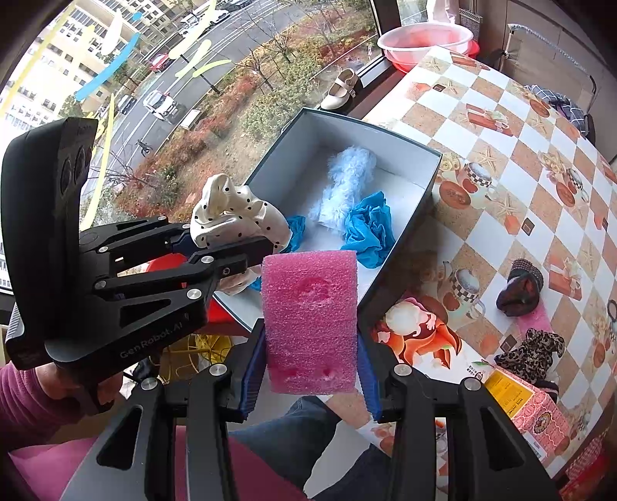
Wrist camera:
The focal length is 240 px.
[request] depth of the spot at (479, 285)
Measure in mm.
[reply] 264 mm
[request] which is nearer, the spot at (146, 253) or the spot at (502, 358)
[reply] The spot at (146, 253)
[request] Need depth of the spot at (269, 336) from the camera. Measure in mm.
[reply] 105 mm
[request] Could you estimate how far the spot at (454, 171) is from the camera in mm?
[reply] 300 mm
